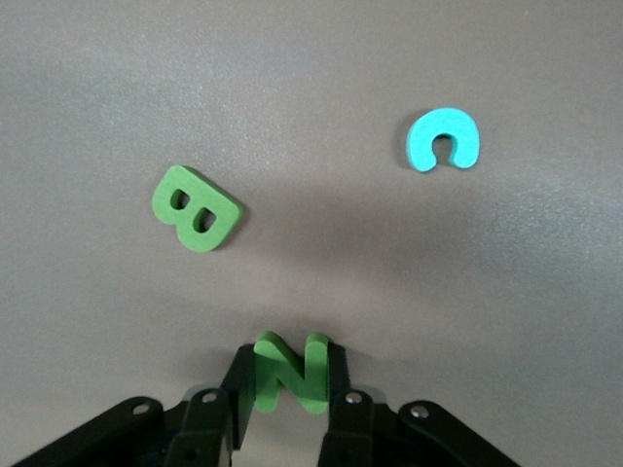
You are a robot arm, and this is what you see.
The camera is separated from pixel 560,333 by 5.9 inches.
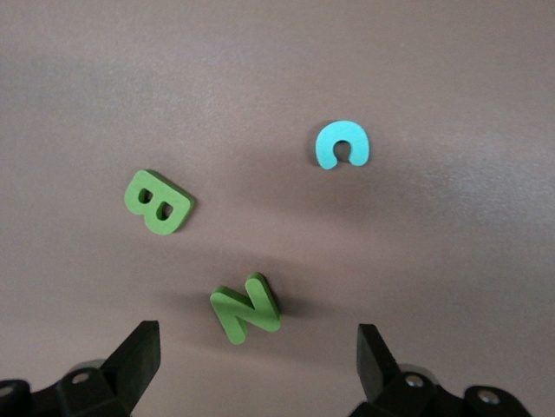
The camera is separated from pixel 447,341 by 7.2 inches.
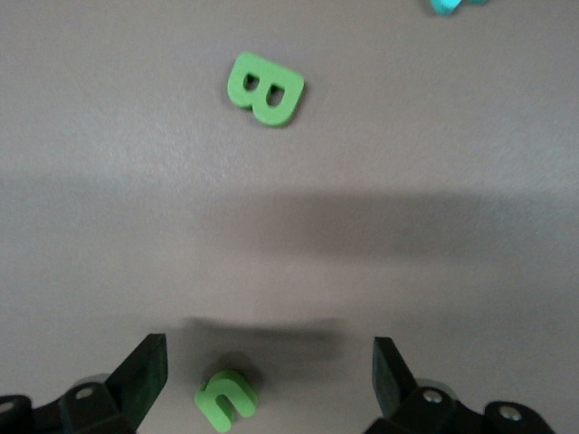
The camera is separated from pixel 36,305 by 6.7 inches.
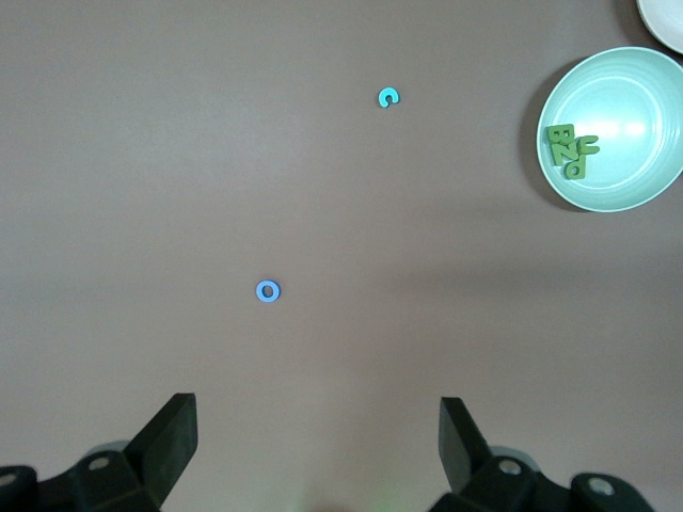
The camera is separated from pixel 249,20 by 20.5 inches.
